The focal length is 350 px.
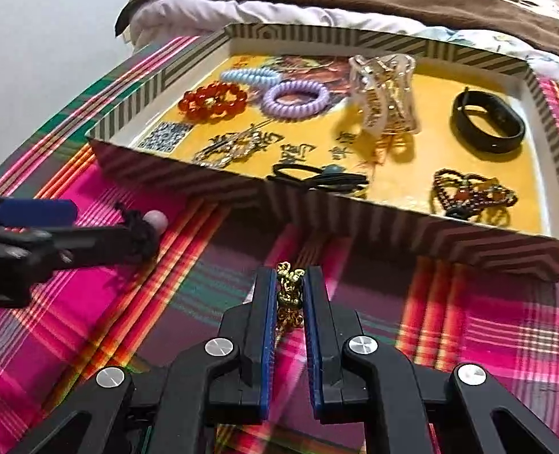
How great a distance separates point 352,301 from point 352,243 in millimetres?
35

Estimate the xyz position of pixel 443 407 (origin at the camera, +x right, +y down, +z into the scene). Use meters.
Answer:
(0.037, 0.042, 0.067)

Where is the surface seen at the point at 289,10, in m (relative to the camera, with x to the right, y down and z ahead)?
(0.018, -0.432, 0.611)

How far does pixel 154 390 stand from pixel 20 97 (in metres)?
1.453

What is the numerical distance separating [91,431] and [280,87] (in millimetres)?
282

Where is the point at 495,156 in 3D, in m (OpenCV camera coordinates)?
(0.156, -0.047, 0.216)

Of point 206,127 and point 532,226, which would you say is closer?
point 532,226

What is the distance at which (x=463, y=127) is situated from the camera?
0.740 feet

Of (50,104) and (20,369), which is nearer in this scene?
(20,369)

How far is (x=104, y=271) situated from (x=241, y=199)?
0.307ft

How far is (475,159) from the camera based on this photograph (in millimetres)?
216

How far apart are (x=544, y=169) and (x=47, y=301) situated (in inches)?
13.45

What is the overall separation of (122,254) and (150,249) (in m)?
0.028

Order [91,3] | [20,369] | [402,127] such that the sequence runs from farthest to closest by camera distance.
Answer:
[91,3] > [402,127] > [20,369]

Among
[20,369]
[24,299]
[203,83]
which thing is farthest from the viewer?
[203,83]

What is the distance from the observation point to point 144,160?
0.209 meters

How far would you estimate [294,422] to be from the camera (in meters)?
0.132

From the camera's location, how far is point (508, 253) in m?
0.148

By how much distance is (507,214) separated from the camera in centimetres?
18.4

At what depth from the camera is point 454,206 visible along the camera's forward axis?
17.4 cm

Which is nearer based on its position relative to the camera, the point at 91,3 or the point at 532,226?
the point at 532,226

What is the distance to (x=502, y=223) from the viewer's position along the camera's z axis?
18.0 centimetres

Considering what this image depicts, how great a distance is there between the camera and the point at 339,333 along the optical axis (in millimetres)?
89
